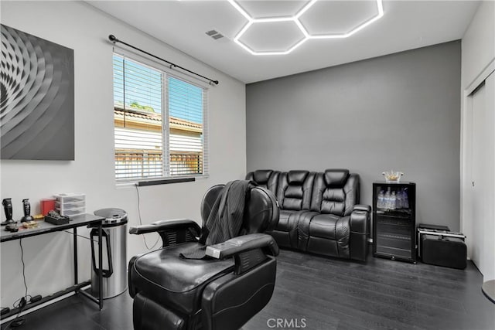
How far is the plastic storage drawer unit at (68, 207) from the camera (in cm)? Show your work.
Edges: (55, 205), (86, 205)
Physical size ≈ 27.2 cm
Size in pixels = 86 − 55 = 31 px
Focal length ≈ 240 px
Depth = focal length × physical size ÷ size in pixels = 240 × 27.2 ÷ 31 = 210.6 cm
